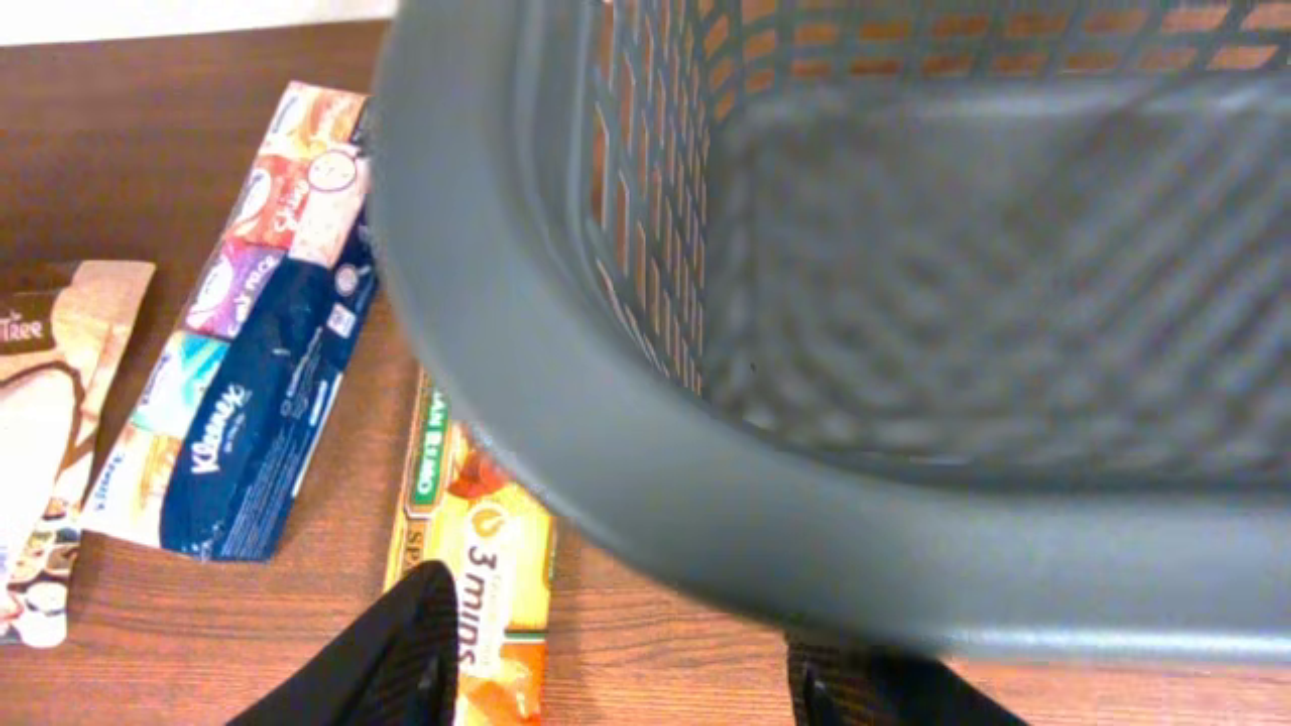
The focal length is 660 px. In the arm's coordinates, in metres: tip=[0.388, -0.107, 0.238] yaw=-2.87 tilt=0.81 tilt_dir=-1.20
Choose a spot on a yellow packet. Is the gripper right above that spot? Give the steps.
Yellow packet: pixel (475, 585)
Where the gripper would land: (640, 596)
Gap right in the image: about -0.098 m
Gap up in the image: about 0.006 m
Image right, in the arm's axes = (cos(yaw), sin(yaw)) = (cos(-2.87), sin(-2.87)) = (-0.963, -0.268)
Image up, in the arm's axes = (-sin(yaw), cos(yaw)) = (0.268, -0.963)
Move = gap right * image right + gap up * image up = -0.098 * (-0.963, -0.268) + 0.006 * (0.268, -0.963) = (0.096, 0.020) m
New position = tip + move = (0.388, -0.107) + (0.096, 0.020) = (0.484, -0.087) m
Length of the move = sqrt(0.096^2 + 0.020^2) = 0.098 m
Lined up (within 0.02 m)? 0.098 >= 0.02, so no
